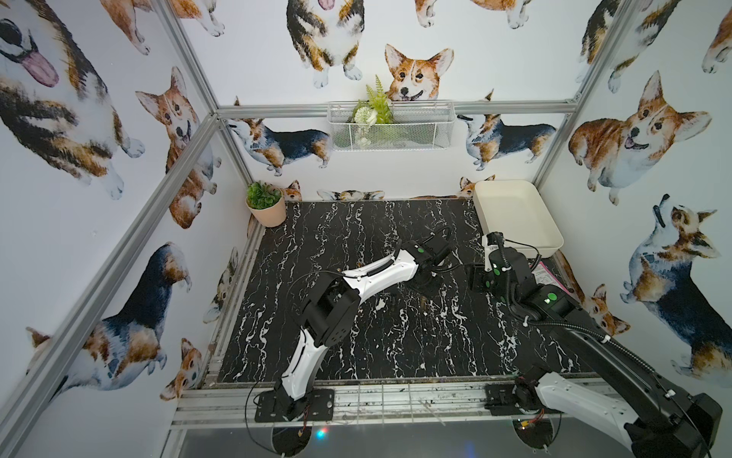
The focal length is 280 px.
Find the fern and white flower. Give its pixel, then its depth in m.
(376, 110), 0.831 m
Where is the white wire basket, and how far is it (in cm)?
(428, 124), 85.5 cm
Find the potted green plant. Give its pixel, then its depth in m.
(265, 200), 1.047 m
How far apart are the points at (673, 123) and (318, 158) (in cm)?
103.7
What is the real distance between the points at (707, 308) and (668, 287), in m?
0.10
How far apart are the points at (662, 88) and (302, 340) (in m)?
1.02
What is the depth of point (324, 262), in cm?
104.6
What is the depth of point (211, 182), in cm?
92.6
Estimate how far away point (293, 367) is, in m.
0.61
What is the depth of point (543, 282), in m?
0.98
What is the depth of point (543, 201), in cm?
112.8
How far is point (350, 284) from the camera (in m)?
0.53
